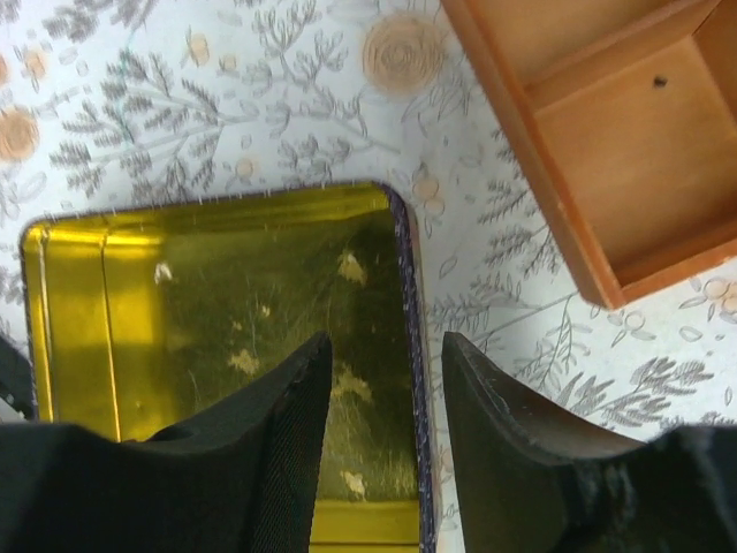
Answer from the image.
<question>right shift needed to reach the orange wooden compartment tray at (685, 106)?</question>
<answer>yes</answer>
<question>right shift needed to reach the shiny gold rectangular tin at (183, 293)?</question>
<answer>no</answer>
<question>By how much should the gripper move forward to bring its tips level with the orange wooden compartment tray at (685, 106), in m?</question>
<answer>0.114 m</answer>
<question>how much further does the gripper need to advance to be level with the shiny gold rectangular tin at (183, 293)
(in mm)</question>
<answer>80 mm</answer>
